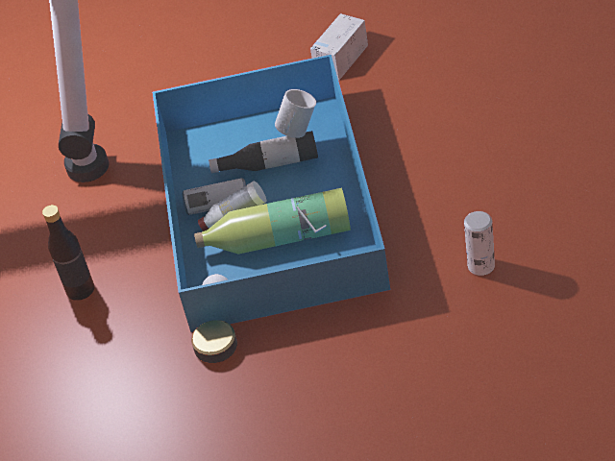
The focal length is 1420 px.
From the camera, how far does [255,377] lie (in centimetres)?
267.4

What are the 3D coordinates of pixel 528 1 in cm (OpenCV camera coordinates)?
(52.0, -53.8, 333.2)

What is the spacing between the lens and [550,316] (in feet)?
8.79

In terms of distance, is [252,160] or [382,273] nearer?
[382,273]

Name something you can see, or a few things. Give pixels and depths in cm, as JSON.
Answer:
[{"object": "can", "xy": [214, 341], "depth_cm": 270.3}]

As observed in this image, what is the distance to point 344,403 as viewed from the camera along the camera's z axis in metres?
2.60

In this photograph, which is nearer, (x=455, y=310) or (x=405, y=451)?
(x=405, y=451)

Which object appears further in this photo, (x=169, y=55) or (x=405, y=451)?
(x=169, y=55)

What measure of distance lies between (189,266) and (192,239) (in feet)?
0.25

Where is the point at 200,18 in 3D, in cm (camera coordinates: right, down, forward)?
(-26.1, -51.7, 345.9)

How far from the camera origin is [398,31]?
3322 mm

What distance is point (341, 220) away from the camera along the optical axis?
2842 mm

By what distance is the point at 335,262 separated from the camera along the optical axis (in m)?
2.70

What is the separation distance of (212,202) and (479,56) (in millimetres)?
728

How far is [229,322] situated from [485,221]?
1.755 feet

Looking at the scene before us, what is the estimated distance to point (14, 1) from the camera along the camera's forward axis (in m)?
3.61

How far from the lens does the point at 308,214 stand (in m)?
2.84

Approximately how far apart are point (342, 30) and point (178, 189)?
54.5cm
